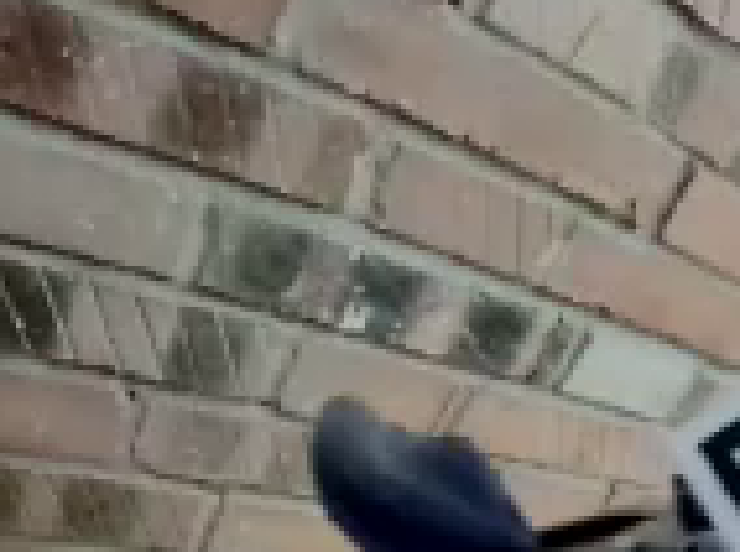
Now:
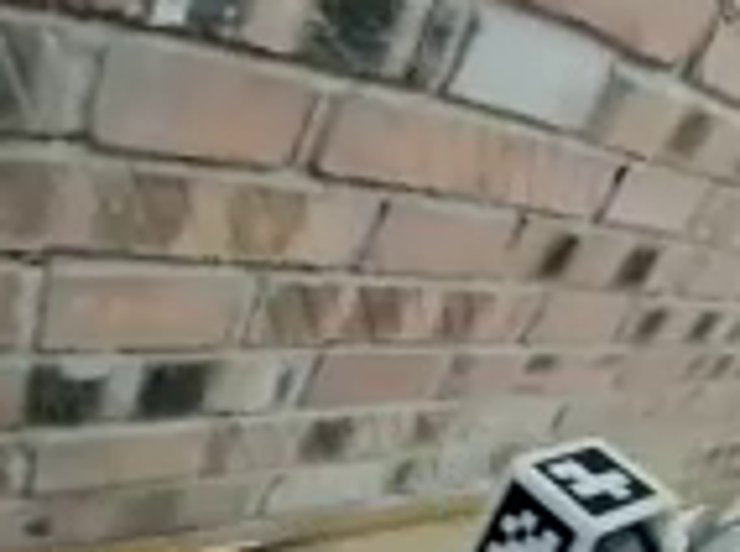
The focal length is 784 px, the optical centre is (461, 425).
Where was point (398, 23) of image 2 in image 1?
[526, 337]
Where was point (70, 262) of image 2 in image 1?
[242, 494]
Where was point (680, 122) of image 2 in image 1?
out of view
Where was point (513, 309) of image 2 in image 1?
out of view
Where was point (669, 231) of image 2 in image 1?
out of view
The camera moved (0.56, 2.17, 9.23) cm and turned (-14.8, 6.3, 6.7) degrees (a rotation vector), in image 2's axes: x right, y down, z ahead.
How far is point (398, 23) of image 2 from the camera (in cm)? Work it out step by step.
In image 1: (526, 337)
Lens distortion: too large to triangulate
Depth ≈ 36.6 cm
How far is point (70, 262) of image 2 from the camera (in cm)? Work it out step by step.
In image 1: (242, 494)
Lens distortion: too large to triangulate
Depth ≈ 36.4 cm
